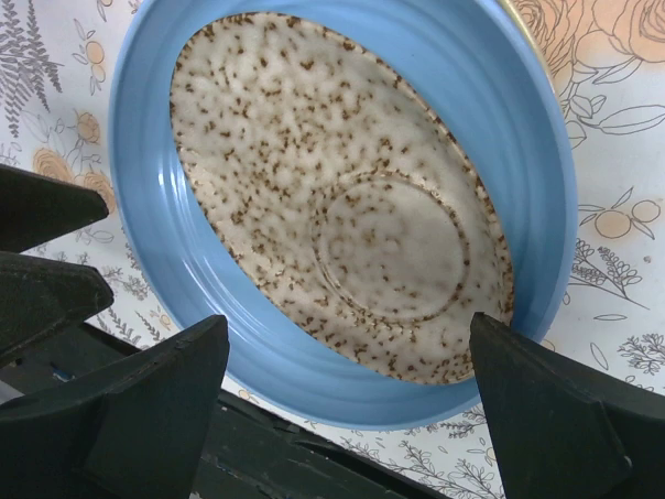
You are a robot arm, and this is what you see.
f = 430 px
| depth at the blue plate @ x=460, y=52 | 14 centimeters |
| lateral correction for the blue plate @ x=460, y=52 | right 4 centimeters |
